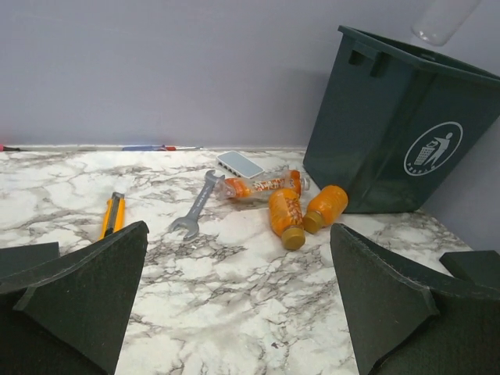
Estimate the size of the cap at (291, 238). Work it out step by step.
Real size ~ 4.1 cm
Opposite edges: (281, 238), (305, 238)
Apparent size = 305 - 281 = 24 px
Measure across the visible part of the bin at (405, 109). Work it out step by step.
Real size ~ 43.6 cm
Opposite edges: (378, 213), (425, 49)
Apparent size = sqrt((425 - 378)**2 + (213 - 49)**2) = 171 px
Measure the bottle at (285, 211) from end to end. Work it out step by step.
Real size ~ 12.0 cm
Opposite edges: (282, 188), (290, 249)
Apparent size = sqrt((290 - 282)**2 + (249 - 188)**2) = 62 px
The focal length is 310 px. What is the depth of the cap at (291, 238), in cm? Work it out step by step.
Distance = focal length * real size / apparent size = 310 * 4.1 / 24 = 53.0 cm
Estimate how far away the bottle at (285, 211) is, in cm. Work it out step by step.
Distance = focal length * real size / apparent size = 310 * 12.0 / 62 = 60.0 cm
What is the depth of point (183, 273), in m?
0.459
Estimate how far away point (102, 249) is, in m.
0.106
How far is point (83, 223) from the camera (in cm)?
48.4
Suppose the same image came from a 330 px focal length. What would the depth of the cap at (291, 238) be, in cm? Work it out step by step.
Distance = focal length * real size / apparent size = 330 * 4.1 / 24 = 56.4 cm
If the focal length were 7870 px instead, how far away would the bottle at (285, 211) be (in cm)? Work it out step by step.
Distance = focal length * real size / apparent size = 7870 * 12.0 / 62 = 1523.2 cm
